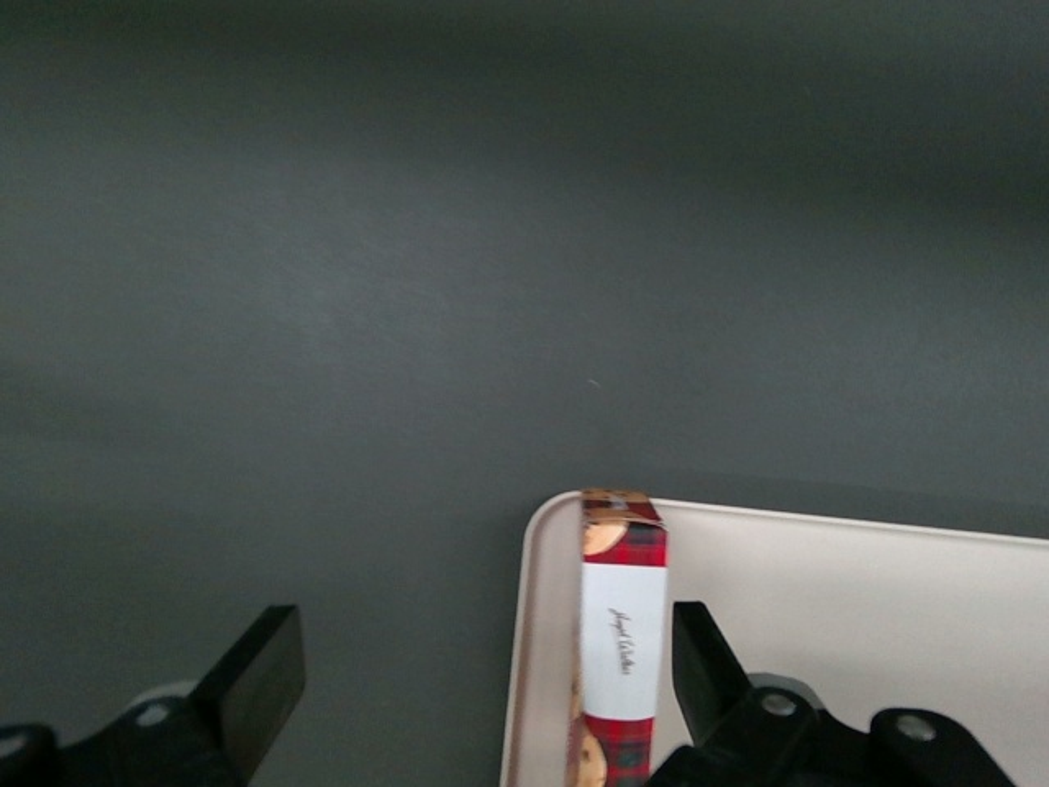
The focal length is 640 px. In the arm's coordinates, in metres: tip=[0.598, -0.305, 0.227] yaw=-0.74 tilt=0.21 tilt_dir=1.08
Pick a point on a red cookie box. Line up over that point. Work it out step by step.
Red cookie box: pixel (623, 646)
Where the gripper would land: (527, 503)
Error right in the picture ≈ 0.048 m
Error up in the picture ≈ -0.055 m
Picture right, in the arm's axes = (cos(yaw), sin(yaw)) = (cos(-0.74), sin(-0.74)) = (0.738, -0.674)
Picture up, in the arm's axes = (-sin(yaw), cos(yaw)) = (0.674, 0.738)
Move = error right · picture right + error up · picture up = 0.048 · (0.738, -0.674) + (-0.055) · (0.674, 0.738) = (-0.002, -0.073) m
Goal = tip + move = (0.598, -0.305) + (-0.002, -0.073) = (0.596, -0.378) m
Length of the move = √((-0.002)² + (-0.073)²) = 0.073 m
Lined up already (within 0.02 m)? 0.073 ≥ 0.02, so no
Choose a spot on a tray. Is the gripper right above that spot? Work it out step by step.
Tray: pixel (853, 617)
Where the gripper would land: (527, 503)
Error right in the picture ≈ 0.190 m
Error up in the picture ≈ -0.067 m
Picture right, in the arm's axes = (cos(yaw), sin(yaw)) = (cos(-0.74), sin(-0.74)) = (0.738, -0.674)
Picture up, in the arm's axes = (-sin(yaw), cos(yaw)) = (0.674, 0.738)
Move = error right · picture right + error up · picture up = 0.190 · (0.738, -0.674) + (-0.067) · (0.674, 0.738) = (0.095, -0.178) m
Goal = tip + move = (0.598, -0.305) + (0.095, -0.178) = (0.693, -0.483) m
Length of the move = √(0.095² + (-0.178)²) = 0.202 m
Lined up (within 0.02 m)? 0.202 ≥ 0.02, so no
